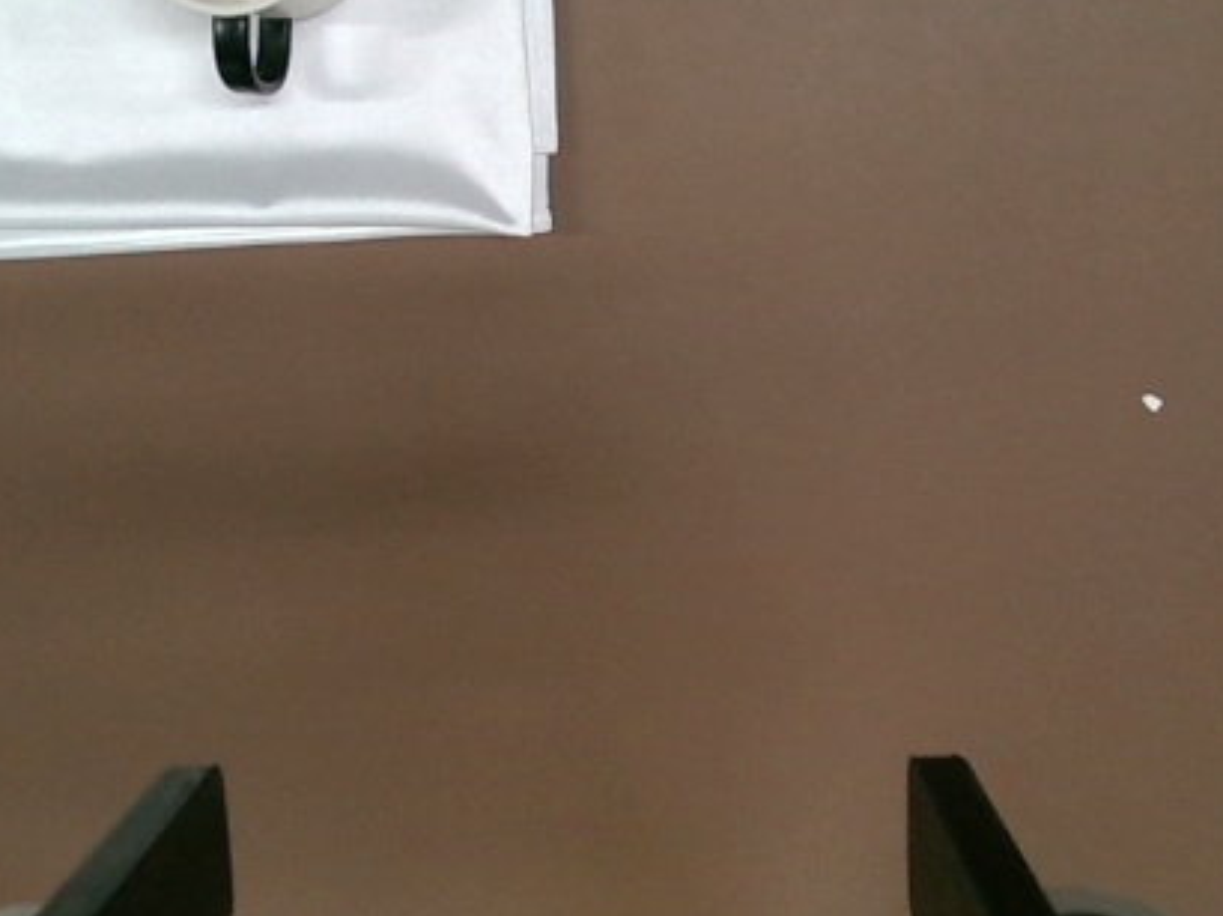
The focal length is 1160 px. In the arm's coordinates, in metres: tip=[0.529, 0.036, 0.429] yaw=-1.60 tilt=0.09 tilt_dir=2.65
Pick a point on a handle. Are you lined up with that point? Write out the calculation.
Handle: pixel (246, 70)
Spot straight below the gripper: (653, 308)
Offset right in the picture ≈ -0.177 m
Offset up in the picture ≈ 0.117 m
Picture right, in the arm's axes = (cos(yaw), sin(yaw)) = (cos(-1.60), sin(-1.60)) = (-0.029, -1.000)
Picture up, in the arm's axes = (-sin(yaw), cos(yaw)) = (1.000, -0.029)
Move = offset right · picture right + offset up · picture up = -0.177 · (-0.029, -1.000) + 0.117 · (1.000, -0.029) = (0.122, 0.174) m
Target = tip + move = (0.529, 0.036) + (0.122, 0.174) = (0.651, 0.210) m
Distance to move = √(0.122² + 0.174²) = 0.213 m
Lined up (within 0.02 m)? 0.213 ≥ 0.02, so no
